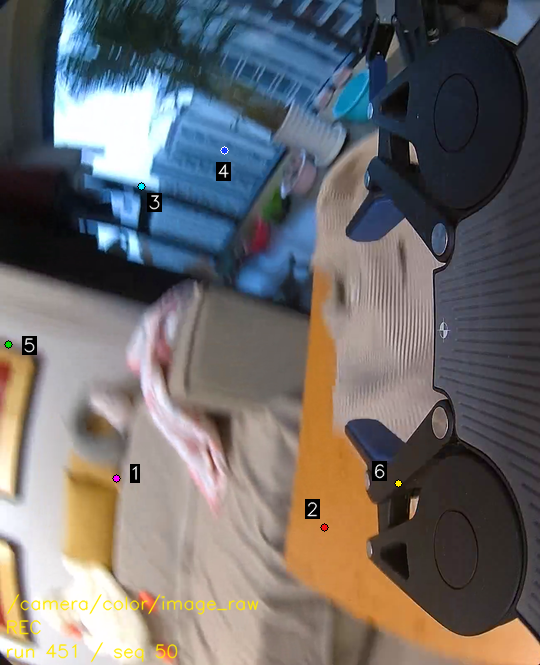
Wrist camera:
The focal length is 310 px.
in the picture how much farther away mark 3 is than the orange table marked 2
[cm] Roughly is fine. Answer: 219 centimetres.
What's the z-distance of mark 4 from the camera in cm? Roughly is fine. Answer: 226 centimetres.
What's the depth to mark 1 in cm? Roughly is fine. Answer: 103 centimetres.
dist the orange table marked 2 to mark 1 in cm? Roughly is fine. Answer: 109 centimetres.
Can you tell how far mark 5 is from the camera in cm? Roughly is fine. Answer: 108 centimetres.
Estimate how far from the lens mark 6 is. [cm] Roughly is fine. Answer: 7 centimetres.
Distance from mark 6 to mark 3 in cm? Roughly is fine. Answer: 303 centimetres.
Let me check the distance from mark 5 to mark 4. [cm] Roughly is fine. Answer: 215 centimetres.
